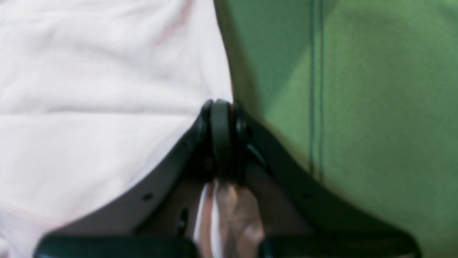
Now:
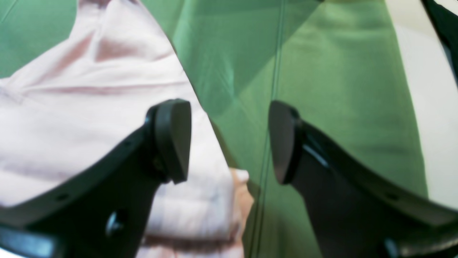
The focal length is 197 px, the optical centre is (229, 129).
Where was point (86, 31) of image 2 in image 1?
out of view
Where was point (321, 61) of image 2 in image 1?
[406, 44]
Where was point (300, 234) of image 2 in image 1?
out of view
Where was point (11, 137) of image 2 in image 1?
out of view
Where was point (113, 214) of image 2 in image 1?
on the gripper
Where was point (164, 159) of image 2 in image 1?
on the gripper
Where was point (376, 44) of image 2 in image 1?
out of view
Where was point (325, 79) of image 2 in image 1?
[417, 85]
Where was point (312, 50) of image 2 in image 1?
[386, 21]
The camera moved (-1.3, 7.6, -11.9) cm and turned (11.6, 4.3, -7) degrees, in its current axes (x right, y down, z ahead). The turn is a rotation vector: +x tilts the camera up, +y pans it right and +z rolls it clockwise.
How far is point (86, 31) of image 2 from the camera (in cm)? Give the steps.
In image 1: out of view, so can't triangulate
Depth: about 23.4 cm
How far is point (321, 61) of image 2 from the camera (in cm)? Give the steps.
In image 1: (406, 44)
Lens distortion: small
With the camera's turn undone = (406, 44) rotated by (-11.6, -4.3, 7) degrees = (379, 110)
Shift in x = 379 - 321 = 58 px
Pixels from centre = 379 - 229 = 150 px
Depth = (focal length * move right - pixels from centre * move ahead) / shift = (197 * (-1.3) - 150 * (-11.9)) / 58 = (-256.1 - (-1785)) / 58 = 1528.9 / 58 = 26.4 cm
